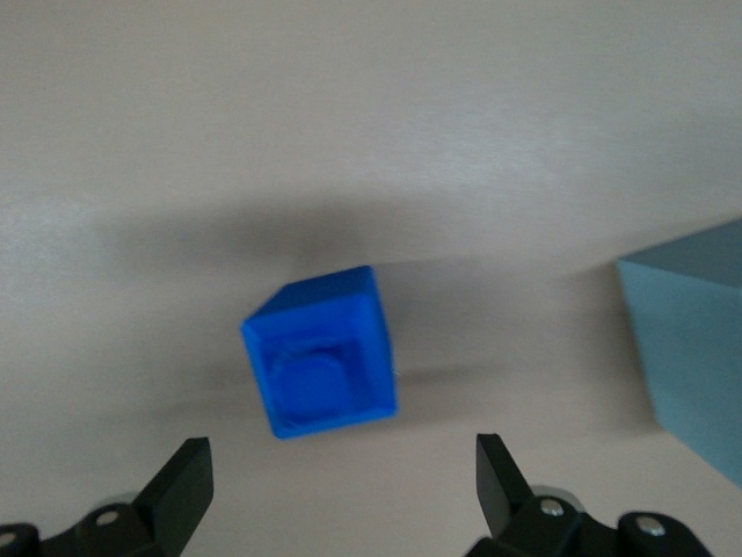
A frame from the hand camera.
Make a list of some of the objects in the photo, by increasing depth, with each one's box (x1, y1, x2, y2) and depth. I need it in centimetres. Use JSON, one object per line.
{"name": "blue plastic cube", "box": [241, 266, 397, 439], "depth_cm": 15.4}
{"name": "blue plastic cube", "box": [618, 220, 742, 487], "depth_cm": 17.2}

